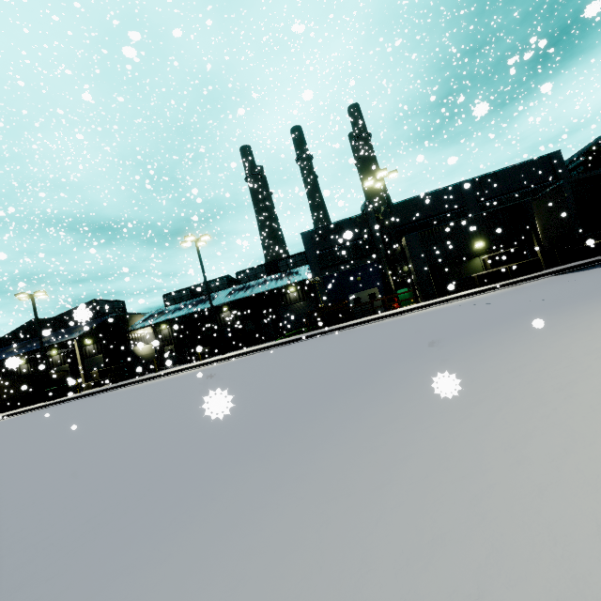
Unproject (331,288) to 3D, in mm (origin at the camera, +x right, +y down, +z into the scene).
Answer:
(3218, -1201, 30734)

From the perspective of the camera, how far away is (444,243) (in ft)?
70.4

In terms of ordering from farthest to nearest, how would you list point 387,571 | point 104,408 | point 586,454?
point 104,408
point 586,454
point 387,571

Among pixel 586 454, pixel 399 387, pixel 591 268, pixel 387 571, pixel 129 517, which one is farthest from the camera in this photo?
pixel 591 268

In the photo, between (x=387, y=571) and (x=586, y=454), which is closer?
(x=387, y=571)

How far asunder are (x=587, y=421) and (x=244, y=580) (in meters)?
1.86

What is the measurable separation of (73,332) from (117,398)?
1061 inches

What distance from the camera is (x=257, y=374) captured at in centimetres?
766

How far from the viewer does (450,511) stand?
1222mm

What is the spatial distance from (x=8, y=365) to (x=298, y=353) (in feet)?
24.9

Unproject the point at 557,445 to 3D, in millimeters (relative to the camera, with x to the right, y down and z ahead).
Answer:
(1255, 709, 1469)

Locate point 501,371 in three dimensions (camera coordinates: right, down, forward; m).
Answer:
(1.87, 0.66, 2.79)

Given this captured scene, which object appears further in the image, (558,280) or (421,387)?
(558,280)

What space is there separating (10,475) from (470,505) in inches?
210

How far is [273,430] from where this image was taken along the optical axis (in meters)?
2.85

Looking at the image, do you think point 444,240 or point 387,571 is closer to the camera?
point 387,571

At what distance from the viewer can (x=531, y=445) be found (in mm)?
1523

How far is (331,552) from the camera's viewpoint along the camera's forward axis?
1171 millimetres

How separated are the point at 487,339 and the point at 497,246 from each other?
20.3 metres

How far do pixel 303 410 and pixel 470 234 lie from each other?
880 inches

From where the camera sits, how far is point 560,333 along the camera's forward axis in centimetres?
357

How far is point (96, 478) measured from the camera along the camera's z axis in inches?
111

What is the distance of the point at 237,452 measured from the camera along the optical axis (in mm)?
2537
